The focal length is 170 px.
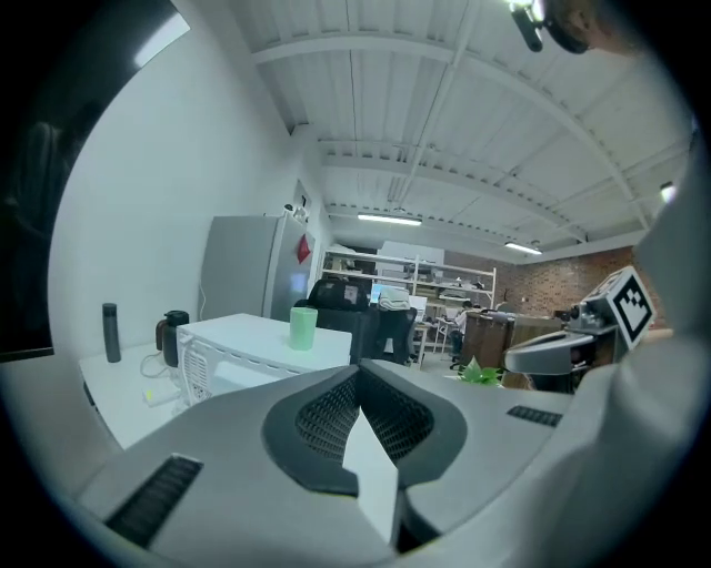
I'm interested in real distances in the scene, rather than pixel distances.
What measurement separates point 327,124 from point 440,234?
3.498 metres

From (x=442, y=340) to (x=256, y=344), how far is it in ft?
12.145

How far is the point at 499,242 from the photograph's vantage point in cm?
337.5

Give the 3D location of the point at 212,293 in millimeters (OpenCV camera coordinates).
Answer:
(-842, 80, 797)

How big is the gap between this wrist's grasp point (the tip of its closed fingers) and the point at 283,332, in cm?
44.2

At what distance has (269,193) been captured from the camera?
1.362 m

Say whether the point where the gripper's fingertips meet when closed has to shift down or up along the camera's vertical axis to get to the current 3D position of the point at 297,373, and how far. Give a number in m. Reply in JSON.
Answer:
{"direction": "down", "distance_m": 0.128}

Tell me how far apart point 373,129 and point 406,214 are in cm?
219.6

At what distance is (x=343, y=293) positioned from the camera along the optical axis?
96.3 cm

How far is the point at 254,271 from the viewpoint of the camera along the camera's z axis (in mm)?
782

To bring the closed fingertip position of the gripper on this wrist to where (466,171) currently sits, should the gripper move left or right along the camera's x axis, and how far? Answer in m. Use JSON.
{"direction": "right", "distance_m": 1.458}

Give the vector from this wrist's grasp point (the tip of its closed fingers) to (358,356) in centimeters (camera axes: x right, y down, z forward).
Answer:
(-0.4, 38.6, 79.4)

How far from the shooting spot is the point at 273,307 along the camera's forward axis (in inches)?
31.12

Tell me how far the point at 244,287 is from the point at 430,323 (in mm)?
3498

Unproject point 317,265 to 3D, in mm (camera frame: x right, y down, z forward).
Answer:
(-832, -291, 3396)

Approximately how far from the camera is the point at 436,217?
11.048ft

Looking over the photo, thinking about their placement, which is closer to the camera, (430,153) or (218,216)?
(218,216)

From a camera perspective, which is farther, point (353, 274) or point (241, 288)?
point (353, 274)

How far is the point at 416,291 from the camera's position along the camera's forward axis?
3.258 m

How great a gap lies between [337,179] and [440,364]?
11.859ft

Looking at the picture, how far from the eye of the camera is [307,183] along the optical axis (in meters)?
1.682

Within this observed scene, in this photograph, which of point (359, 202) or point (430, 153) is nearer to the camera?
point (430, 153)

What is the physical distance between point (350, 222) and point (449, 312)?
298.4 cm

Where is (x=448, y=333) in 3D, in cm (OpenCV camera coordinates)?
(181.2, 107.6, 303.0)

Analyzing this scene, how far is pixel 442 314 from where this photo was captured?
345.9cm

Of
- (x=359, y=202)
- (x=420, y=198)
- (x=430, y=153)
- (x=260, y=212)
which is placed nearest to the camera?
(x=260, y=212)

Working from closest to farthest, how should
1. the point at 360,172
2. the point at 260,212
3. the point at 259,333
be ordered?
the point at 259,333, the point at 260,212, the point at 360,172
